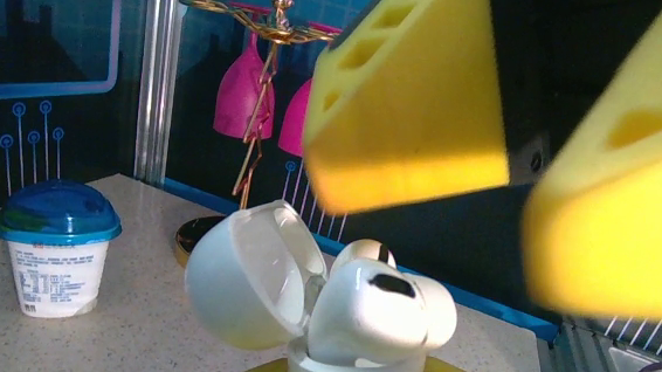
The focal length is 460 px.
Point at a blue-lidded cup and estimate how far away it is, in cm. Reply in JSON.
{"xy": [59, 225], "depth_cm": 39.2}
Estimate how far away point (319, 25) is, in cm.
63.8
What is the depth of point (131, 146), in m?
0.773
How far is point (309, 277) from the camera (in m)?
0.080
